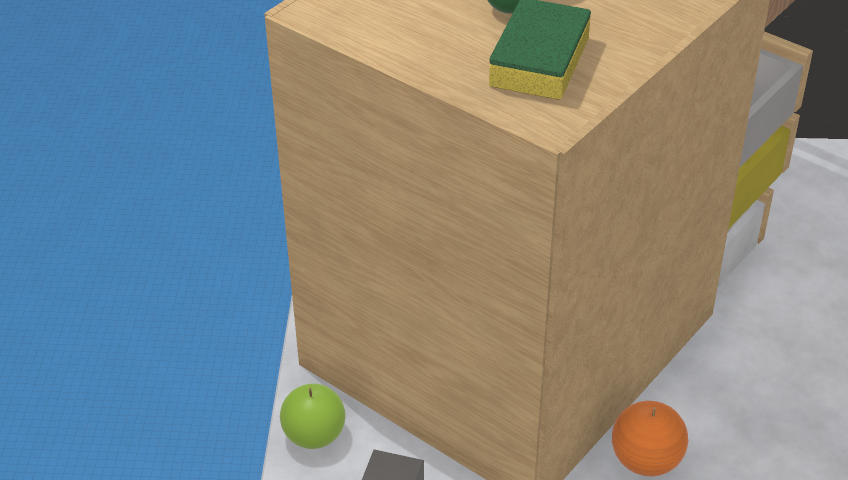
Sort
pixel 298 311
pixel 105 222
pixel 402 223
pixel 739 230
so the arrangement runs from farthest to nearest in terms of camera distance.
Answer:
pixel 105 222
pixel 739 230
pixel 298 311
pixel 402 223

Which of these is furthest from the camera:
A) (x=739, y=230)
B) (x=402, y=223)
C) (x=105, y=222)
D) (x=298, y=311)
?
(x=105, y=222)

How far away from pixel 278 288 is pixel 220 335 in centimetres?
14.2

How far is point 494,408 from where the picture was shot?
127.7 cm

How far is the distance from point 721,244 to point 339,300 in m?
0.39

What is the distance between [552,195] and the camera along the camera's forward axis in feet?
3.52

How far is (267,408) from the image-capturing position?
7.440 feet

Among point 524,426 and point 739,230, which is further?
point 739,230

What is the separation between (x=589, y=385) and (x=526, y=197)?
273mm

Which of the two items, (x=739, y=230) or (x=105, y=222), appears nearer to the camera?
(x=739, y=230)

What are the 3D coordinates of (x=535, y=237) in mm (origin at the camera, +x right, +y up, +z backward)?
(86, 2, -1111)

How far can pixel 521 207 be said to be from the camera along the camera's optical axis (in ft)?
3.62

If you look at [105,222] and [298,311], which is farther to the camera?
[105,222]

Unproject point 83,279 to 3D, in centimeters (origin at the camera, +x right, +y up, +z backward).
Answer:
(-59.0, -6.8, -248.8)

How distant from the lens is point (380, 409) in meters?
1.41

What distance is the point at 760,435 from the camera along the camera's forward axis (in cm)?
138.9

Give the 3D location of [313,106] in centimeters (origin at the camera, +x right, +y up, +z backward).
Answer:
(-9.3, 11.2, -120.3)

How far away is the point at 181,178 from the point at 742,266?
1387 millimetres

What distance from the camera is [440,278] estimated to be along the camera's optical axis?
122.2cm

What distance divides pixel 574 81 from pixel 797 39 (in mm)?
866

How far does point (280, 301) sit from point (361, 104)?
1317 millimetres

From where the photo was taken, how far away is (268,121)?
2.81 meters

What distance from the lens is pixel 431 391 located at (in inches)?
52.32
